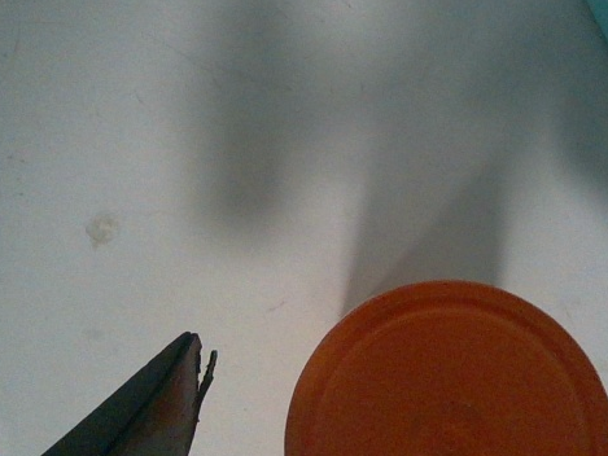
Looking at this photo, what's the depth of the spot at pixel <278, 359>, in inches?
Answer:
Its depth is about 6.1in.
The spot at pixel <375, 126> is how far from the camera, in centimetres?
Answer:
Depth: 16.4cm.
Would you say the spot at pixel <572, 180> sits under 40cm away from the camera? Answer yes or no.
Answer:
Yes.
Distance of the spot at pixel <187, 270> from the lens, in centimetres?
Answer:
Approximately 16.1cm.
